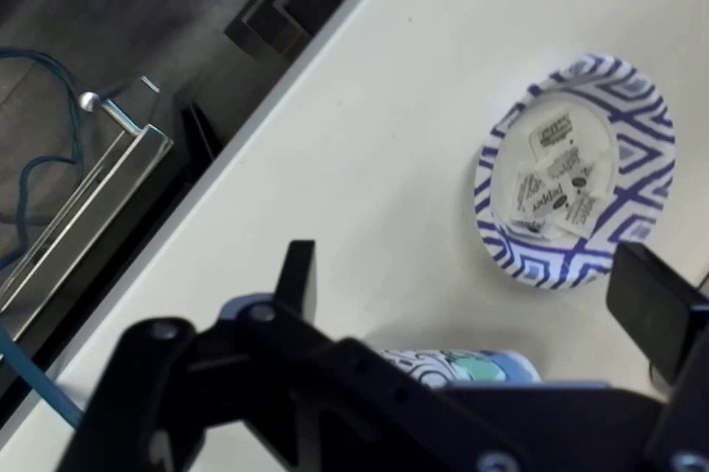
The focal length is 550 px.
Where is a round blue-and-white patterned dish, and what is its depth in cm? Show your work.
Position in the image: (645, 152)
Edge pixels: (497, 264), (655, 86)
Span in pixels = sqrt((655 - 497)^2 + (264 - 86)^2) = 238 px
Actual span: about 14.8 cm
Distance from the camera = focal length * actual span / span in pixels = 550 * 14.8 / 238 = 34.2 cm
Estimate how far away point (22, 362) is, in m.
0.304
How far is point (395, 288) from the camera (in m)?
0.353
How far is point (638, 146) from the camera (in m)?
0.363
